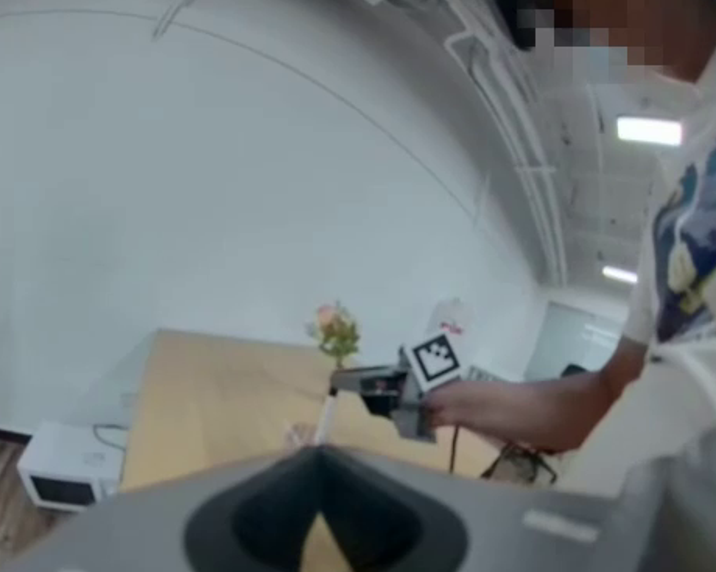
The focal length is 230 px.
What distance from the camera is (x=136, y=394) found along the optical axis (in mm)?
689

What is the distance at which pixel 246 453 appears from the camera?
1.097ft

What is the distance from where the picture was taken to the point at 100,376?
1.923ft

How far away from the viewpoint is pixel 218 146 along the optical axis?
850 millimetres

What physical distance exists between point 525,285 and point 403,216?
131.91 inches

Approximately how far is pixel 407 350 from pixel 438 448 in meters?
0.496

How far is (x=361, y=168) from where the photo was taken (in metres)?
1.340

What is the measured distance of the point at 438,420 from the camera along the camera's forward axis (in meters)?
0.296

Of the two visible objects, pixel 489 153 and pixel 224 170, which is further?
pixel 489 153

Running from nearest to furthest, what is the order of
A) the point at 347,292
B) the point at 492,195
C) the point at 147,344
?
the point at 147,344 → the point at 347,292 → the point at 492,195

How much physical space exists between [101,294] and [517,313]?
4895 mm

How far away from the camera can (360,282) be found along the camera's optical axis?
1.439m

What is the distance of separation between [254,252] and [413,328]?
4.428 ft

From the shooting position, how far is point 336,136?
3.961 feet

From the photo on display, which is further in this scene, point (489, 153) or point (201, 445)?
point (489, 153)

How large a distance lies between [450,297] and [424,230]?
0.741m

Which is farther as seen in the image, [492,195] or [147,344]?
[492,195]

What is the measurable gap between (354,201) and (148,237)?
1.033 m

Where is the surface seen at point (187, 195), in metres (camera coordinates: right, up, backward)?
(-0.671, 0.405, -0.799)

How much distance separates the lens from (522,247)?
335.9 centimetres

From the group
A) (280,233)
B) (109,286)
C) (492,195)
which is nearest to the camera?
(109,286)

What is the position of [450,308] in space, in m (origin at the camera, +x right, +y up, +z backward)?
(0.781, -0.173, -1.960)

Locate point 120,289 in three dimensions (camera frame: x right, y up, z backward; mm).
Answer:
(-927, 29, -654)
